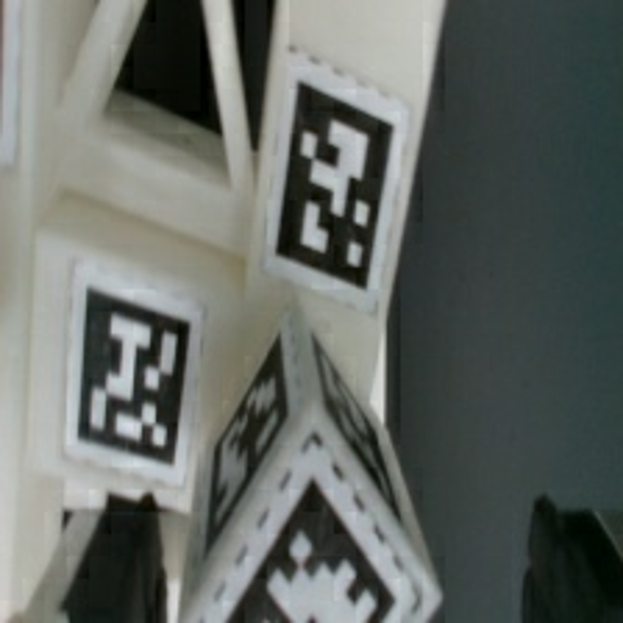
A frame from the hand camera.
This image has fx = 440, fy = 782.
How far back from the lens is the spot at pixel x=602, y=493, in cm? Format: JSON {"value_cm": 24.6}
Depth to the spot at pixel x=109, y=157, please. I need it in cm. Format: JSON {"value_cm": 9.2}
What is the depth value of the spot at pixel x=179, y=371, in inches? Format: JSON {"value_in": 3.7}
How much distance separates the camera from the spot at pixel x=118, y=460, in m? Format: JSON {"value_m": 0.097}
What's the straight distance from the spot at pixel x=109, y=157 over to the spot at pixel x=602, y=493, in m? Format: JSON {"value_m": 0.266}
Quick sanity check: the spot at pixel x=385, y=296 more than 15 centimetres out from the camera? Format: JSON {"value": false}
